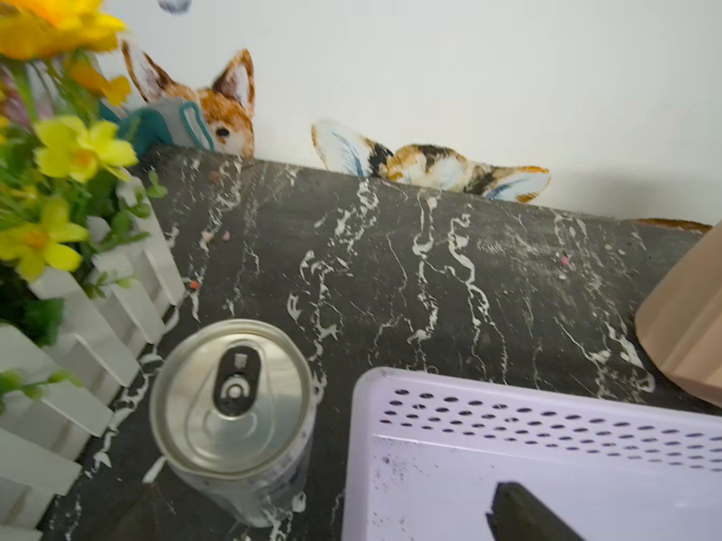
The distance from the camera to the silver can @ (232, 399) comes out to 5 inches.
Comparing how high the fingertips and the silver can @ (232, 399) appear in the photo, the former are lower.
